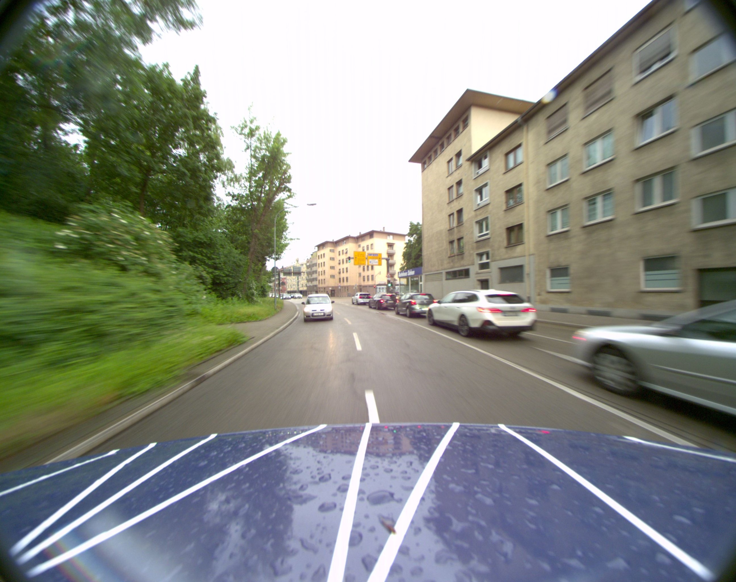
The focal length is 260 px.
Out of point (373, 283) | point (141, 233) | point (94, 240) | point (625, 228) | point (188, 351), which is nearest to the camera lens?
point (188, 351)

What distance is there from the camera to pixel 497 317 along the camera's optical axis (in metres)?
7.29

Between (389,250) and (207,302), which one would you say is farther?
(389,250)

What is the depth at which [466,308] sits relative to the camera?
821 cm

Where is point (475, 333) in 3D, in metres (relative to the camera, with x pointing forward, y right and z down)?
(7.60, 3.11, 1.15)

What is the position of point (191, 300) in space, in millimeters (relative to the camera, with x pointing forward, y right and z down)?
(11730, -8072, 304)

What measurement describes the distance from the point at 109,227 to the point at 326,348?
1026 centimetres

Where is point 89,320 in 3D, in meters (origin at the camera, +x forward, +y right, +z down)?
(4.77, -5.17, 0.50)

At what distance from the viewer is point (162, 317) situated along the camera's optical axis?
20.8 feet

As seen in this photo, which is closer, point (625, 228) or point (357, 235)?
point (625, 228)

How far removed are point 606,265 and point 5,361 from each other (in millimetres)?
19167

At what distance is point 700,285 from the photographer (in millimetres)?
9667

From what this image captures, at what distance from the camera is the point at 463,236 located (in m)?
24.3

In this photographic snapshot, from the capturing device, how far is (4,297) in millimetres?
3803

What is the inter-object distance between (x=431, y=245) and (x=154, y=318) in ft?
91.9

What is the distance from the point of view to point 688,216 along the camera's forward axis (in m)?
9.80

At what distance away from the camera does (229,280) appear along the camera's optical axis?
20352 mm

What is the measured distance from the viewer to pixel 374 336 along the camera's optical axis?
9573 millimetres

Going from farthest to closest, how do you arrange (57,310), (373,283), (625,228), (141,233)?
(373,283), (625,228), (141,233), (57,310)

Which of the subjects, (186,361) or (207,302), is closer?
(186,361)

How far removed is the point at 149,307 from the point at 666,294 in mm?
17754

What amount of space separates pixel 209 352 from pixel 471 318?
7106mm

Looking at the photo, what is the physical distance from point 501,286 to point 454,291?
641cm
